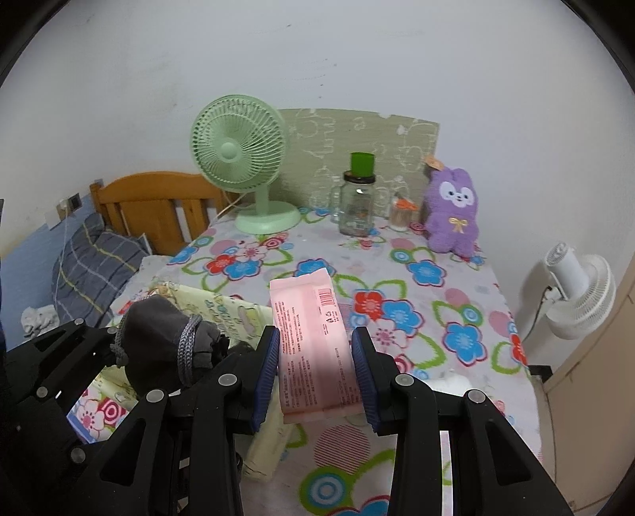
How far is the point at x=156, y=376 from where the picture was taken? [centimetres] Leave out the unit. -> 9.7
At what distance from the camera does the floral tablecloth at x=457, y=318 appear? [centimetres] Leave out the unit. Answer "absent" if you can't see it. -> 34.6
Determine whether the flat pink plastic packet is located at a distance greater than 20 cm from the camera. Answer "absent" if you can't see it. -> no
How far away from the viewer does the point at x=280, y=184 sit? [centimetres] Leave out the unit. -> 66.9
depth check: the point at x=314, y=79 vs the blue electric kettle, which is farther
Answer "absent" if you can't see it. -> absent
